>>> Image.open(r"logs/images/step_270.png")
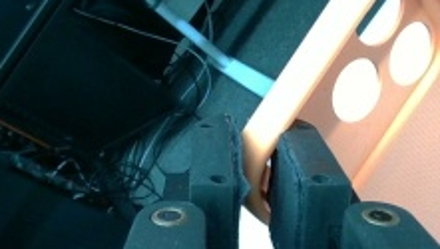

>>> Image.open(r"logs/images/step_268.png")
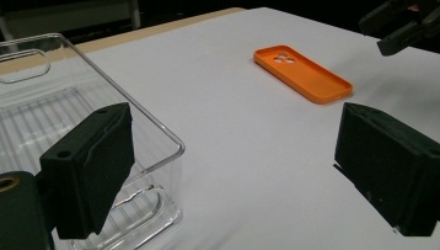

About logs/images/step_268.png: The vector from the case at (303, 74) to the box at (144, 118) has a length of 0.29 m.
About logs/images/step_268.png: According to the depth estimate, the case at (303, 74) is 0.41 m from the camera.
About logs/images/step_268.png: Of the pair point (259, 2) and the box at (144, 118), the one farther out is point (259, 2).
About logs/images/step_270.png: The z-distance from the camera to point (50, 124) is 1.63 m.
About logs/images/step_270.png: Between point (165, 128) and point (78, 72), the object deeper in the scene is point (165, 128).
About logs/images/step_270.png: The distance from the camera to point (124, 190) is 1.66 m.
